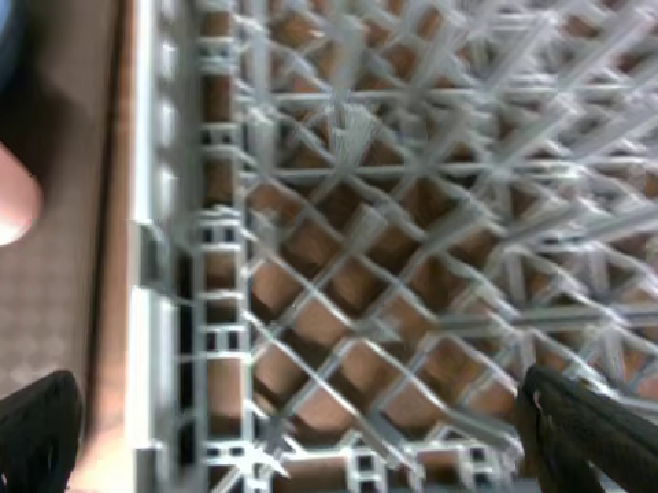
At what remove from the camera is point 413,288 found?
301 millimetres

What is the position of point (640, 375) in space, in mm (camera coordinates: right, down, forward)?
(196, 82, 298)

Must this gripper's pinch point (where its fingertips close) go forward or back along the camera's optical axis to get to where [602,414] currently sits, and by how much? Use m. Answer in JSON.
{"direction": "back", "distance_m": 0.021}

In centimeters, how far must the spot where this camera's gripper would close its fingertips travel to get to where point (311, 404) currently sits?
19.7

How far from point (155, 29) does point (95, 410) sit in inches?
8.86

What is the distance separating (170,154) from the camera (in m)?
0.229

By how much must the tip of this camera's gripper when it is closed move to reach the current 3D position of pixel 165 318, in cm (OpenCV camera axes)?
(-6.8, -0.1, 10.7)

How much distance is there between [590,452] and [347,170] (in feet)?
0.766

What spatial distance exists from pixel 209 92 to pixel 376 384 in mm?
231

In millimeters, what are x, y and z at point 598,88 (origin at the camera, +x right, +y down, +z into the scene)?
(193, -114, 335)

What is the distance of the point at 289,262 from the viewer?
295 millimetres

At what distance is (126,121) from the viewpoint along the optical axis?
11.96 inches

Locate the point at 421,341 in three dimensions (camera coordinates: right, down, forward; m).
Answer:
(0.058, 0.061, 0.292)

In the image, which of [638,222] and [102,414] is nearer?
[102,414]

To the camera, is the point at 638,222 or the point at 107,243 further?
the point at 638,222

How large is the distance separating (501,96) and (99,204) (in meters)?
0.289

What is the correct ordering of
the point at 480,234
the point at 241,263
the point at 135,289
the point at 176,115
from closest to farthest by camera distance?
1. the point at 135,289
2. the point at 176,115
3. the point at 241,263
4. the point at 480,234

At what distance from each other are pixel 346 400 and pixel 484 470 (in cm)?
9.3

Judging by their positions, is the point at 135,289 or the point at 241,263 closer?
the point at 135,289

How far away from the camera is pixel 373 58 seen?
0.314 m

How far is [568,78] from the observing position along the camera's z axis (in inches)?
12.91

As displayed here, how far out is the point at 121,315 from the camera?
0.908ft

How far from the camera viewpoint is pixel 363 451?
26.7 cm

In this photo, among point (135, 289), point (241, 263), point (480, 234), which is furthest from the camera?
point (480, 234)

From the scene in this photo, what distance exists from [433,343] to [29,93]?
330 mm

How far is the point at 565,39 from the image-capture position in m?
0.343

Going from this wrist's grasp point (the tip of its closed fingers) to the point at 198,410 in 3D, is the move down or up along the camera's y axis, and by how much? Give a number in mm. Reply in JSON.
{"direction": "down", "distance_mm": 62}
